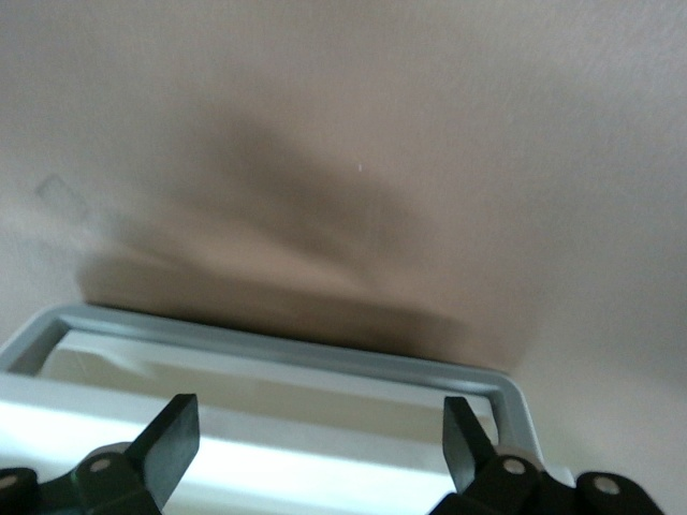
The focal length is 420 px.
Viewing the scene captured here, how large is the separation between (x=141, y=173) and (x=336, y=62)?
4.17 inches

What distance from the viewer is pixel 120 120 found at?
179 millimetres

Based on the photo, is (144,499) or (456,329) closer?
(144,499)

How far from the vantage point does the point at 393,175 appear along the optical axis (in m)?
0.178

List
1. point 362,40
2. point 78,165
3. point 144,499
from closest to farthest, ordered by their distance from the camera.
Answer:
point 144,499
point 362,40
point 78,165

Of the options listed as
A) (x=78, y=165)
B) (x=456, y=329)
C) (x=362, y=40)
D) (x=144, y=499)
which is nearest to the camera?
(x=144, y=499)

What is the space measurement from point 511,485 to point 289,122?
0.478ft

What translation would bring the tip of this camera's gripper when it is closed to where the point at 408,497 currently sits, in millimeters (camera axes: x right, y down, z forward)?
(37, 41, 16)

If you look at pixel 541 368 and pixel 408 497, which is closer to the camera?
pixel 408 497

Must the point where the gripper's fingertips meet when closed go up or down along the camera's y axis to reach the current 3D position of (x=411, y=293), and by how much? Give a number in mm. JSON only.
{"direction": "up", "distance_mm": 46}

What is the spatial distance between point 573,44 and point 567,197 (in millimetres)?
60

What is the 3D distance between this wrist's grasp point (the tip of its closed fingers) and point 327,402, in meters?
0.063

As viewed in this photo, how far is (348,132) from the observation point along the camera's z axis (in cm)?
16.9

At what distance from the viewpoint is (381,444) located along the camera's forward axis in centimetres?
17.9

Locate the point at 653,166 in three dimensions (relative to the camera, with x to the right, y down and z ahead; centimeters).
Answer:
(12.0, -3.7, 16.2)

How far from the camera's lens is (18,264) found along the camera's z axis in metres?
0.242

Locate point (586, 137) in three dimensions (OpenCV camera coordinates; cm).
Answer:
(9.2, -4.8, 15.8)

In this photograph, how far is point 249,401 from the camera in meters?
0.226

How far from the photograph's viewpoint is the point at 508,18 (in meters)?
0.138

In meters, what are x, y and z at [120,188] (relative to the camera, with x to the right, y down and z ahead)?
(-0.110, -0.036, 0.200)

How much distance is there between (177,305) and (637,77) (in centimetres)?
24.4

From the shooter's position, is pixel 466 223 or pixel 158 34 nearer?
pixel 158 34

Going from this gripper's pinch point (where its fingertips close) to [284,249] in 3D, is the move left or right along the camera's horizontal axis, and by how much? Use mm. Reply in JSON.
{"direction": "left", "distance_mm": 21}

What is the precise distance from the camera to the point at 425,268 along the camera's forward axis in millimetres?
207

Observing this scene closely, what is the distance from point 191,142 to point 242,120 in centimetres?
2.7

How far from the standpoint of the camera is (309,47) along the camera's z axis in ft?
0.498

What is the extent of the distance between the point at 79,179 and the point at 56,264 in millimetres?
68
